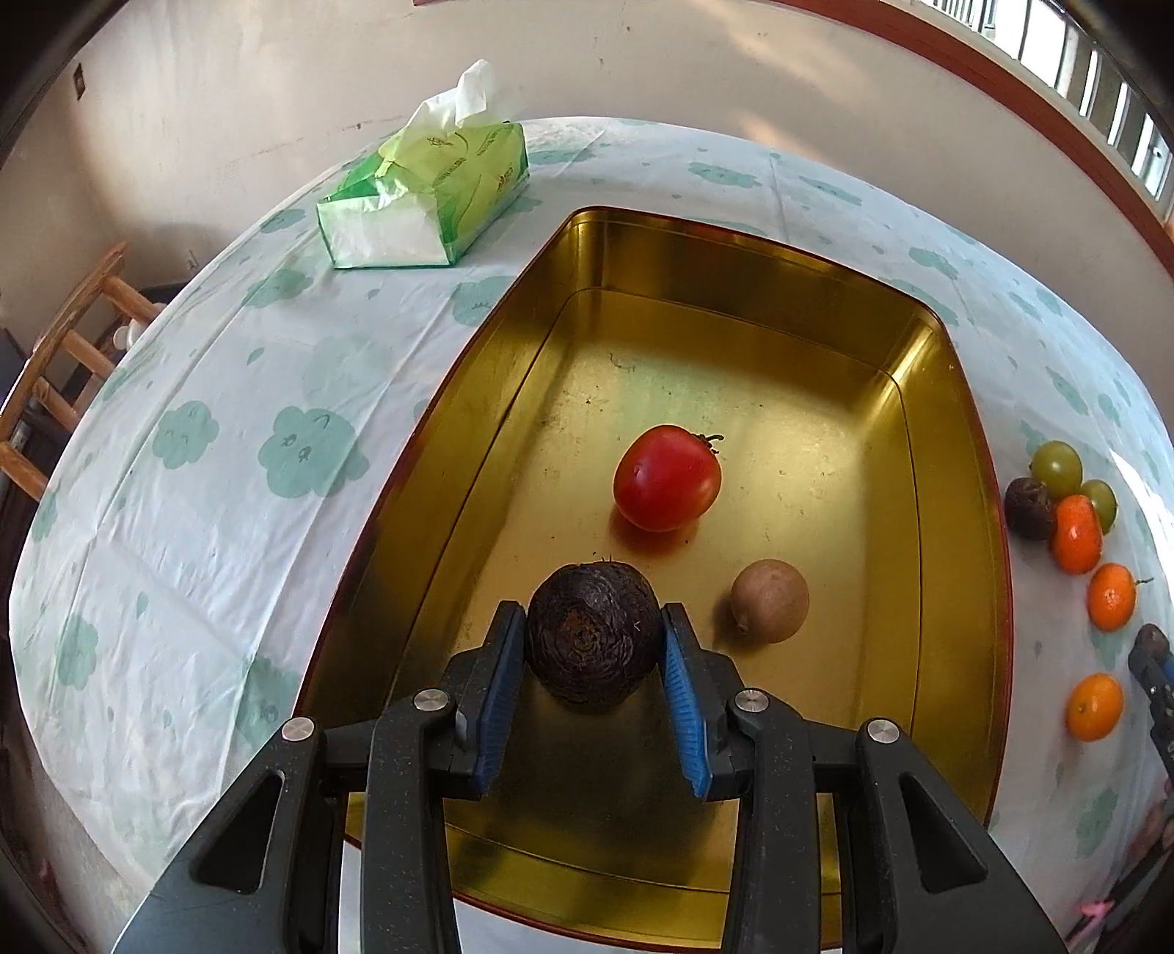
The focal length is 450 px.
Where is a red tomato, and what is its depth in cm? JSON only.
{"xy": [666, 478], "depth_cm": 13.1}
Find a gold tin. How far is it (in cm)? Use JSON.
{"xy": [954, 410], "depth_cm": 13.0}
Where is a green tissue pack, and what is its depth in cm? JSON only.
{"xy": [425, 195], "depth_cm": 19.1}
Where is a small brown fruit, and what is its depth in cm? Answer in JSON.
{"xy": [770, 601], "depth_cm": 11.8}
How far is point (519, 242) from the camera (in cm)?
23.9
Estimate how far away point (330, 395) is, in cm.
18.2
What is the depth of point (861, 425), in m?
0.176
